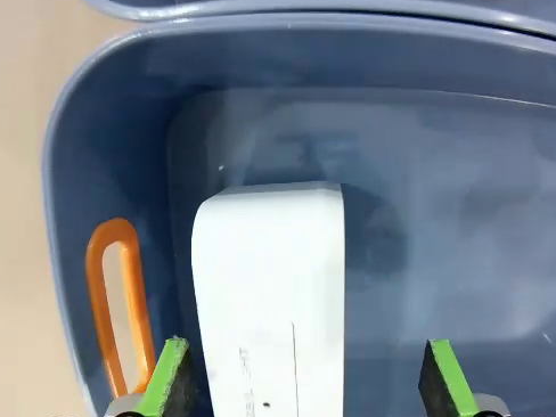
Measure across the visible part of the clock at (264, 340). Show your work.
Physical size ~ 4.6 cm
Edges: (202, 340), (343, 340)
Size in the image = 343 - 202 = 141 px
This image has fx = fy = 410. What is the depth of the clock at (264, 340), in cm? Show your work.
Distance from the camera = focal length * physical size / size in the image = 410 * 4.6 / 141 = 13.4 cm
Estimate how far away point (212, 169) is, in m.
0.190
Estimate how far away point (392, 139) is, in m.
0.180
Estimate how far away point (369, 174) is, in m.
0.186
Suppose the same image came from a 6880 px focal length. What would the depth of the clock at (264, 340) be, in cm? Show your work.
Distance from the camera = focal length * physical size / size in the image = 6880 * 4.6 / 141 = 224.5 cm
